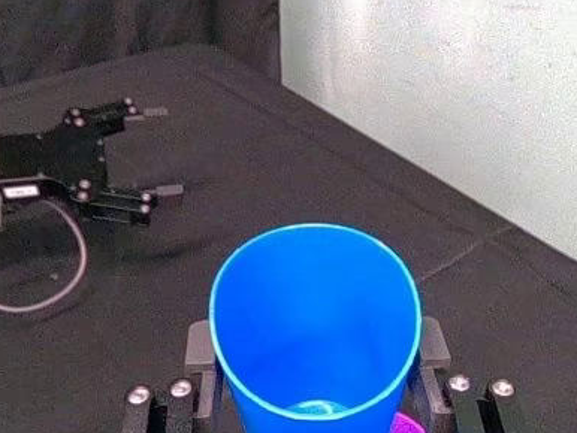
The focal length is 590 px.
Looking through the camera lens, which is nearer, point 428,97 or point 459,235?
point 459,235

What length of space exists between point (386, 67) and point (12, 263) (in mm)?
719

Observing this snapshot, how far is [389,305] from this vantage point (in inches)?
7.36

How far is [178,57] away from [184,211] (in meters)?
0.383

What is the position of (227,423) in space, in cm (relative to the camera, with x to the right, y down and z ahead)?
(-3.8, 13.0, 36.6)

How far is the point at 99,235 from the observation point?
522mm

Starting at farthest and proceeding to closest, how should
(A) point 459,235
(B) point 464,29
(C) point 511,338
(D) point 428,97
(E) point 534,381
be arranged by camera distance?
(D) point 428,97 → (B) point 464,29 → (A) point 459,235 → (C) point 511,338 → (E) point 534,381

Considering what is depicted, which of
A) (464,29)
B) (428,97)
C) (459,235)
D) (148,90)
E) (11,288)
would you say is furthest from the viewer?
(428,97)

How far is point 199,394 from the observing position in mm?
165

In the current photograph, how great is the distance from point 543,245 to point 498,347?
13.1 cm

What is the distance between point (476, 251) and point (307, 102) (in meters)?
0.321

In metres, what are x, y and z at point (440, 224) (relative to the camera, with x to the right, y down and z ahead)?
(0.135, 0.008, 0.529)

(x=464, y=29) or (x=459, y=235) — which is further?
(x=464, y=29)

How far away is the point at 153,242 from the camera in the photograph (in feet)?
1.679

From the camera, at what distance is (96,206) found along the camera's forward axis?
1.329ft

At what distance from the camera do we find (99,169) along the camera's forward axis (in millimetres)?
411

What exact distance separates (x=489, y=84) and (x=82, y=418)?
0.700 m

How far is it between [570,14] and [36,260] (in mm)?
644

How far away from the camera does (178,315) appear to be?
44.1 cm

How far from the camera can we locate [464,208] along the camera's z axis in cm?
54.8

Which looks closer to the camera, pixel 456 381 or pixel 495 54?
pixel 456 381

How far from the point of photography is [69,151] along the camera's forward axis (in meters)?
0.416

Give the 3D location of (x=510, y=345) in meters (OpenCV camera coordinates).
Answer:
(0.156, 0.091, 0.415)
